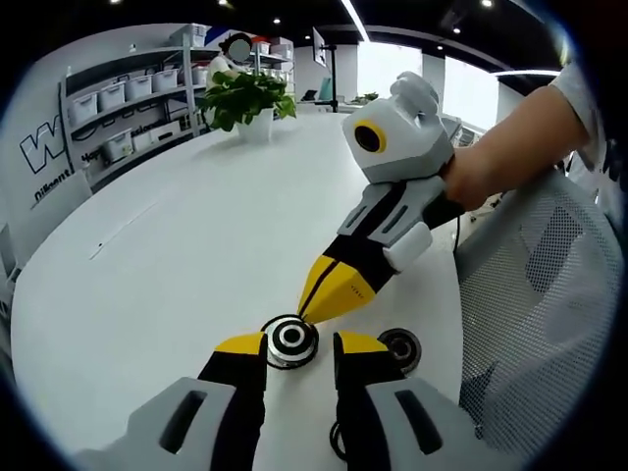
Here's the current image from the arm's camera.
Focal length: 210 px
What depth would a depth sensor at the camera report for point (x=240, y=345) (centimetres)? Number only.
9
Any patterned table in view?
No
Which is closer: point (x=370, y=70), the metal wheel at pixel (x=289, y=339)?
metal wheel at pixel (x=289, y=339)
